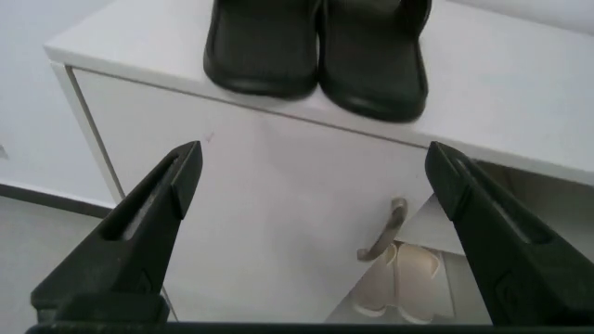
Operator: Which sits in front relative to the camera, point (x=419, y=109) or point (x=27, y=289)?
Robot: point (x=419, y=109)
Operator: how far between point (x=419, y=109) and point (x=27, y=289)
Robot: 102.2 centimeters
